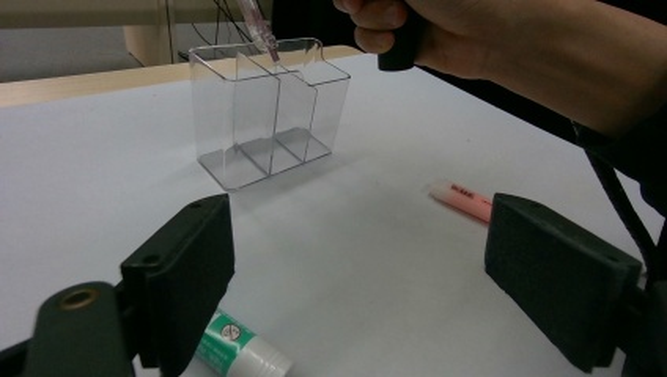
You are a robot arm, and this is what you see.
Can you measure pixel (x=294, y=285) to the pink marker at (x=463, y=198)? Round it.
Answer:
Roughly 0.18 m in a straight line.
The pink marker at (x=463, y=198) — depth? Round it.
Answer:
Looks like 0.32 m.
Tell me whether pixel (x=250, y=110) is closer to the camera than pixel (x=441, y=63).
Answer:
No.
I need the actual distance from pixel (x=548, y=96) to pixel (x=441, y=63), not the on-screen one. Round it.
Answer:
0.07 m
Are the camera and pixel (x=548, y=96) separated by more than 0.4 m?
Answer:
No.
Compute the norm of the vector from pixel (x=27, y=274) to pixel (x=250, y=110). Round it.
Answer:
0.17 m
